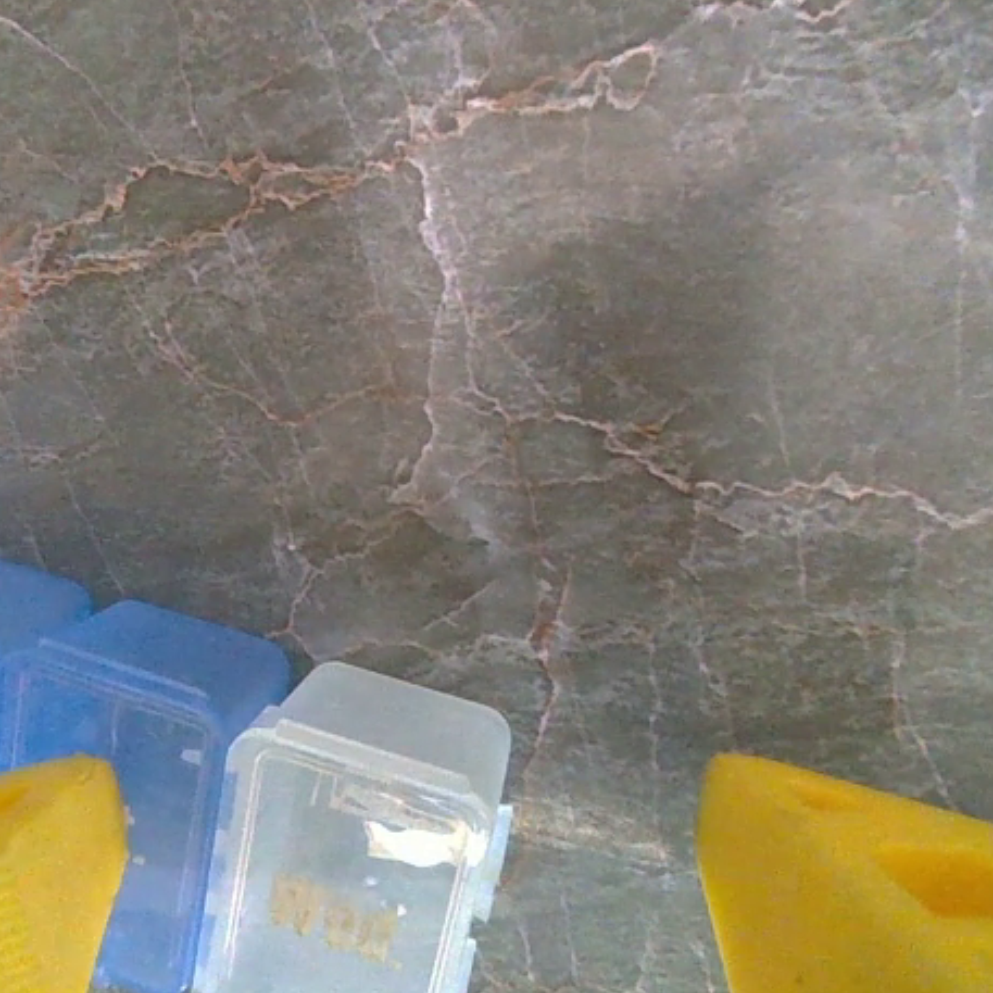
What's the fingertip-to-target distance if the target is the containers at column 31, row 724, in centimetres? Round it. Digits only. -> 4
